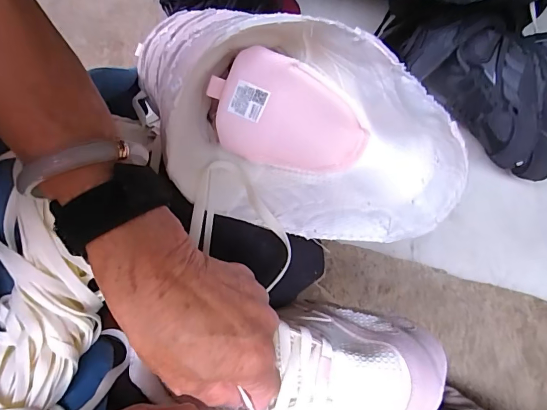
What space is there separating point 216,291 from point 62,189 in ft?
0.303

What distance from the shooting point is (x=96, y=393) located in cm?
28.5

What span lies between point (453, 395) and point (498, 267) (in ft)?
0.707

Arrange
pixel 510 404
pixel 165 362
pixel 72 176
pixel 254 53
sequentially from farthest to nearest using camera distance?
pixel 510 404 > pixel 254 53 > pixel 165 362 > pixel 72 176

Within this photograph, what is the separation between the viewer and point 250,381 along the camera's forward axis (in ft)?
0.685

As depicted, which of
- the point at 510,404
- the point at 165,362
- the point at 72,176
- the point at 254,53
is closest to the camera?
the point at 72,176

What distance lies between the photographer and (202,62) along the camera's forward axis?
0.897 feet

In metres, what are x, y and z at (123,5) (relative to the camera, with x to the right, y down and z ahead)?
(-0.306, -0.405, 0.778)

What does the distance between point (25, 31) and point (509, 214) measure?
2.313 ft

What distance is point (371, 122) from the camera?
0.921ft

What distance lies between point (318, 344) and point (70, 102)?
0.221 m

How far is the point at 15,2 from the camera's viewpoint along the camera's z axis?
18.4 centimetres

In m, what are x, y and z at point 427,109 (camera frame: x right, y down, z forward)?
(0.097, -0.060, 0.249)

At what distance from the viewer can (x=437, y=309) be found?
0.642 metres

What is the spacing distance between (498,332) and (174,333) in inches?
23.83

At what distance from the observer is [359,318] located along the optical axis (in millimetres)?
331

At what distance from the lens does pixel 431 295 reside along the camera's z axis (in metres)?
0.645

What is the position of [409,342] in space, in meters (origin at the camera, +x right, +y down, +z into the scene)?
(0.101, 0.102, 0.298)

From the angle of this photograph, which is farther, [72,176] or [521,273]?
[521,273]

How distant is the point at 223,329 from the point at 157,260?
4.9cm

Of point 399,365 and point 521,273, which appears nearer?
point 399,365

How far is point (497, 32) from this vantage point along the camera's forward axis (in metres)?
0.589
